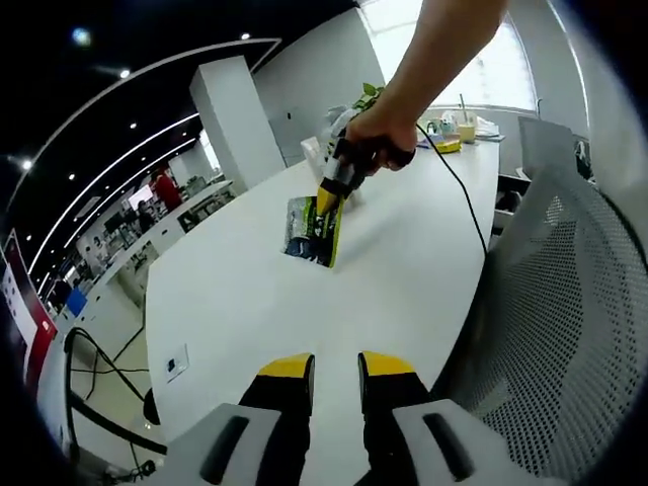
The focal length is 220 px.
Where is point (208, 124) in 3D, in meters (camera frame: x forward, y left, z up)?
(2.215, 1.777, 1.854)

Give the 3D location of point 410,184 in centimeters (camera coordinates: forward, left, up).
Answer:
(51.4, -20.1, 18.4)

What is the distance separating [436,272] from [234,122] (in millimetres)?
2953

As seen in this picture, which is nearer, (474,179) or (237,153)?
(474,179)

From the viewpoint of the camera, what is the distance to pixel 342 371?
19.9 cm

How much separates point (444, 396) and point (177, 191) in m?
4.681

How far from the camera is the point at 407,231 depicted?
1.177 feet

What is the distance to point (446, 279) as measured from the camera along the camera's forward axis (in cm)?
24.9

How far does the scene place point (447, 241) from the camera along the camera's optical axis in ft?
1.001

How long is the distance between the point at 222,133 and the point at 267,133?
0.665 m

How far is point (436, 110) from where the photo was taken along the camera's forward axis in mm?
1734

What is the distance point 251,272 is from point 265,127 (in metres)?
2.888

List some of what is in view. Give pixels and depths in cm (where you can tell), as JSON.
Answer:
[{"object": "long white table", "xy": [233, 304], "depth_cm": 33.9}, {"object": "green plant", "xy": [369, 96], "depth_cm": 93.6}, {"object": "grey mesh office chair", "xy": [567, 304]}]

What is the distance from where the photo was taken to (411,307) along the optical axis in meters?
0.237

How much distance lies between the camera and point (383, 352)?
0.203m

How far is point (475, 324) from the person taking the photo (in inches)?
7.34

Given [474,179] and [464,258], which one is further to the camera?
[474,179]
